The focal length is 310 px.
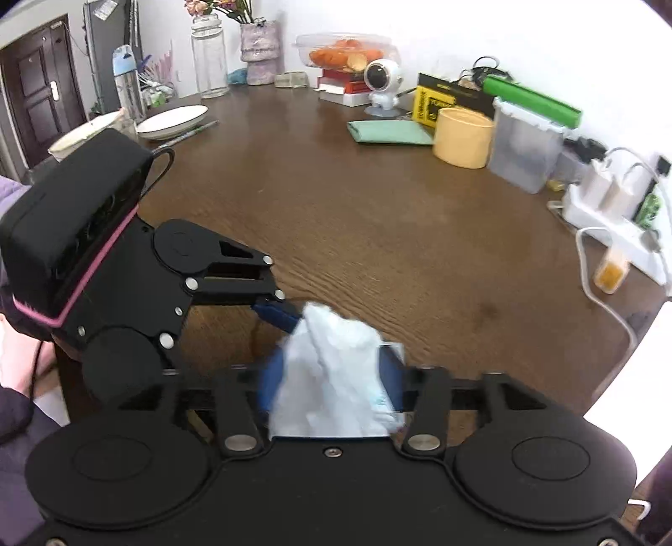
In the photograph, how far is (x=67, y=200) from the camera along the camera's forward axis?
0.084 metres

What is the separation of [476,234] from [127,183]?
333 millimetres

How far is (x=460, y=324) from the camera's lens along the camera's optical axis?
0.243m

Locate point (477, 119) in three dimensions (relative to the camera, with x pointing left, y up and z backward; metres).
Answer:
(-0.246, 0.259, -0.433)

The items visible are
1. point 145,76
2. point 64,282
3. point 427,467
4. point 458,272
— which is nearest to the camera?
point 427,467

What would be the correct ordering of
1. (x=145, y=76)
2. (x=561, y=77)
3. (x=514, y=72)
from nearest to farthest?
(x=561, y=77) < (x=514, y=72) < (x=145, y=76)

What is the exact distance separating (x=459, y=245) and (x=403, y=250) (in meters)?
0.065

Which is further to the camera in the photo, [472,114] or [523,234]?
[472,114]

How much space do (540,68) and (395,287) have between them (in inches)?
21.11

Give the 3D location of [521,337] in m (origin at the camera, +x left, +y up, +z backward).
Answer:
(-0.165, -0.055, -0.229)

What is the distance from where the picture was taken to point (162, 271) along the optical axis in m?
0.153

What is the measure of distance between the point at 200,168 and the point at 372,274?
0.342 m

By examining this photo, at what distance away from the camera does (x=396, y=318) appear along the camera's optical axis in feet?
0.815

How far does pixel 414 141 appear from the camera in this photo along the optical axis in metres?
0.486

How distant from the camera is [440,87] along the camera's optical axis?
0.502m

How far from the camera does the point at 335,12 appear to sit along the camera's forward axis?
0.638 m

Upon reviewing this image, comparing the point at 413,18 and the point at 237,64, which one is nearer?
the point at 413,18

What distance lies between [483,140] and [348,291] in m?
0.344

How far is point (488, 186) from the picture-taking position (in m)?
0.406

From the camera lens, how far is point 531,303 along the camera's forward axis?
0.256m

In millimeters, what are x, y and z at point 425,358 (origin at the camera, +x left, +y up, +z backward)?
(-72, -64, -222)

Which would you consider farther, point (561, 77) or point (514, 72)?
point (514, 72)

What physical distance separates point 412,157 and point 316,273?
298mm
